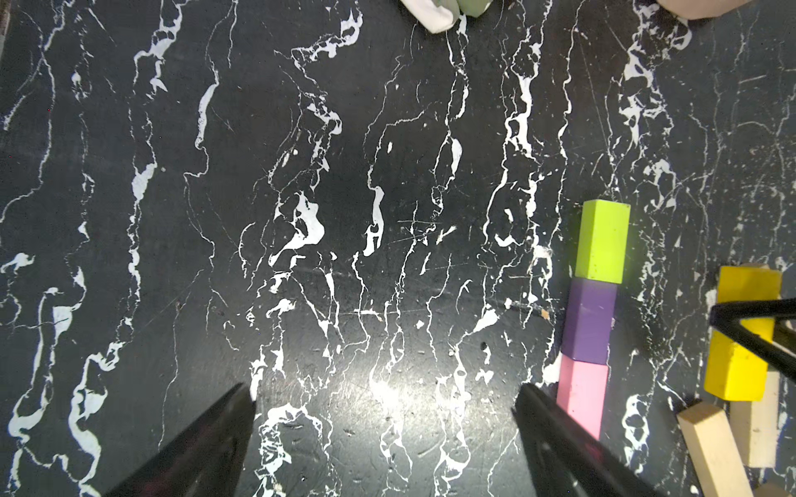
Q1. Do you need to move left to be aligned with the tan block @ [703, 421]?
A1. no

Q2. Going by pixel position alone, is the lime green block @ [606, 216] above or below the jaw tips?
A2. above

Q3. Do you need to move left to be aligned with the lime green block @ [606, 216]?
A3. no

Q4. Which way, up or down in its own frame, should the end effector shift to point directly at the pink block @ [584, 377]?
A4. down

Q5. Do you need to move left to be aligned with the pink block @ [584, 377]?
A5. no

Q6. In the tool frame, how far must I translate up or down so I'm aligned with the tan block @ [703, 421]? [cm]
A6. down 13.5 cm

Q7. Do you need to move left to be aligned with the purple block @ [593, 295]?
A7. no

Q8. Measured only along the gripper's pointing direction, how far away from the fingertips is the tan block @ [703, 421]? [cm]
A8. 7.8 cm

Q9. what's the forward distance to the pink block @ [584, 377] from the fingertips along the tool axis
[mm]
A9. 88 mm

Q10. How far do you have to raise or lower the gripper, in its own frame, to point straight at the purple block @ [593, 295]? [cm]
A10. down 4.5 cm

